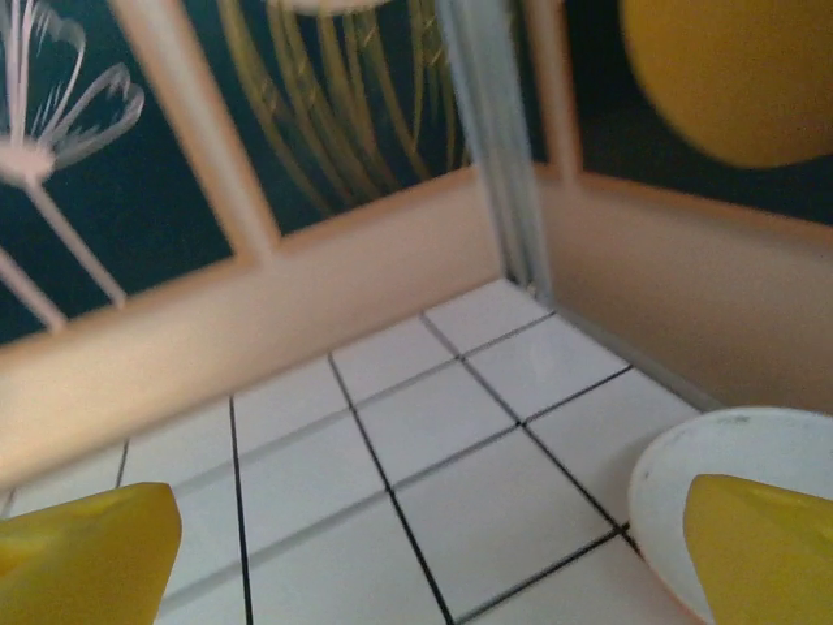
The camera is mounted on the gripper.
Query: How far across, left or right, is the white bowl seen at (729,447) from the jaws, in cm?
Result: 14.5 cm right
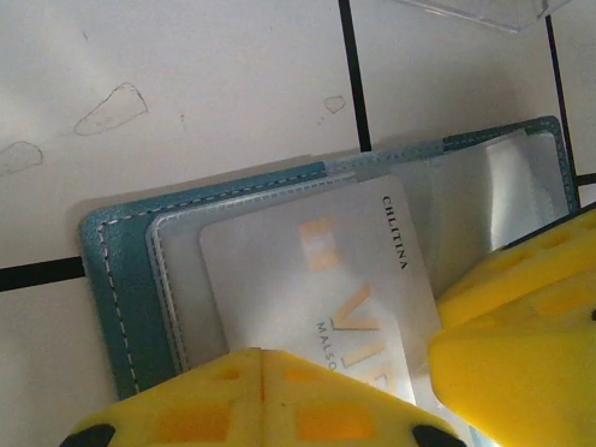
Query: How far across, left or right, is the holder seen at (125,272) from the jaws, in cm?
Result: 2.5 cm left
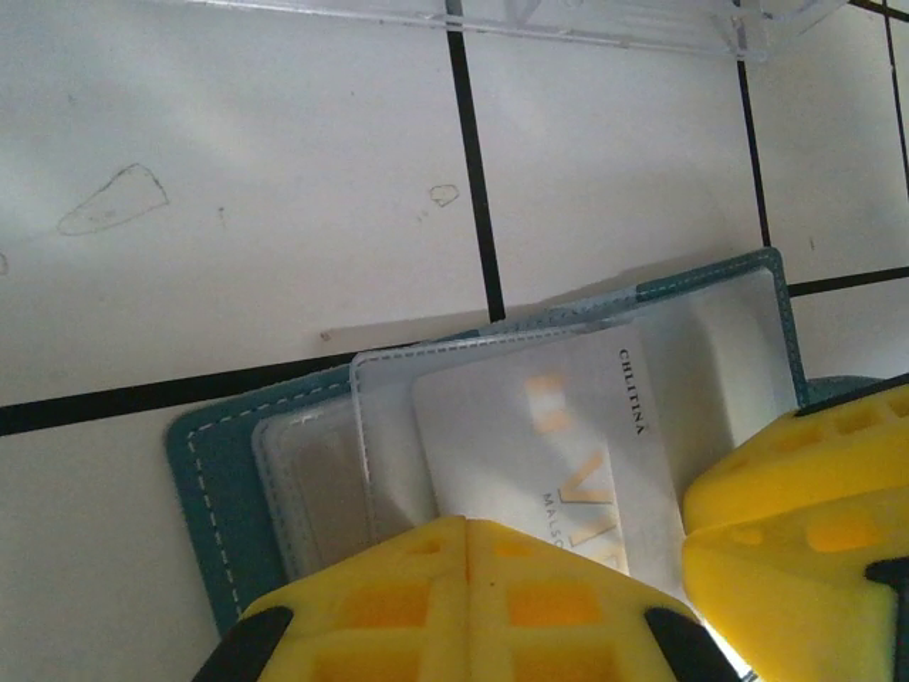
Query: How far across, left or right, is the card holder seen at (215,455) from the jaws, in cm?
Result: 3.7 cm left
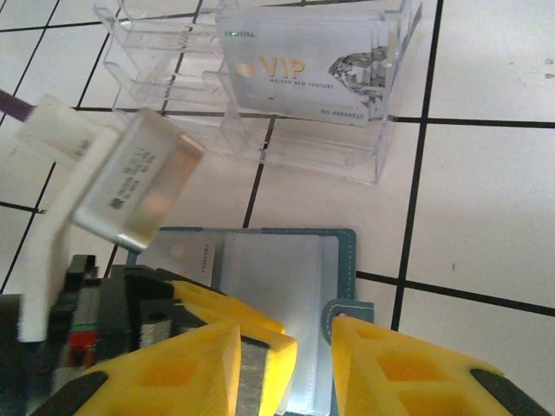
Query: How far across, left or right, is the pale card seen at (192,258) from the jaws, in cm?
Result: 5.7 cm left
